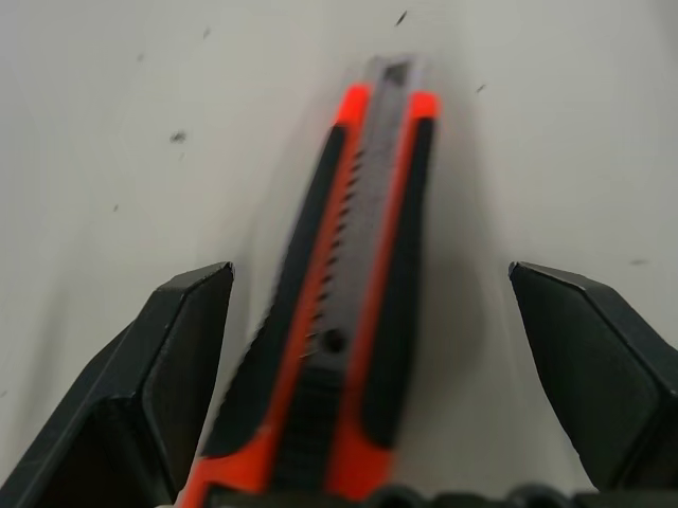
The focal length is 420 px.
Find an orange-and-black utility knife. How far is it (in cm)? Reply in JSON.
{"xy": [307, 420], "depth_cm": 7.7}
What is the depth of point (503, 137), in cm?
11.8
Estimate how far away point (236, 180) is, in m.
0.11
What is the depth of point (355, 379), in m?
0.08
